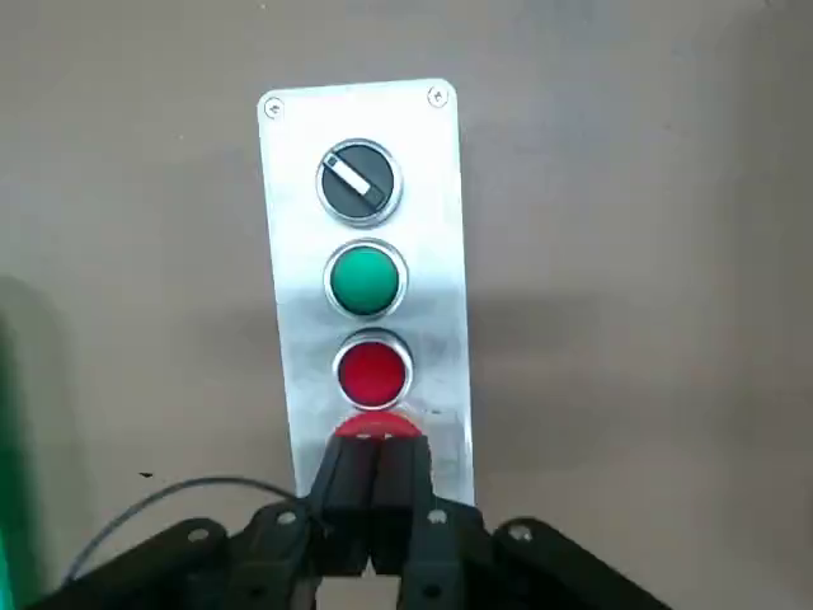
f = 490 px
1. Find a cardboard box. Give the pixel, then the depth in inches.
I don't see the cardboard box anywhere in the frame.
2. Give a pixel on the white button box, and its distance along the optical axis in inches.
(433, 291), 7.1 inches
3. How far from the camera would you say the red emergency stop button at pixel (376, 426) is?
From where the picture was taken, the red emergency stop button at pixel (376, 426) is about 6.8 inches away.
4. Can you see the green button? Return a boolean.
true
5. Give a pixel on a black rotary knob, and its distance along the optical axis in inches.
(356, 181), 6.5 inches
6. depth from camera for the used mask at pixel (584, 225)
I can't tell, because I don't see any used mask.
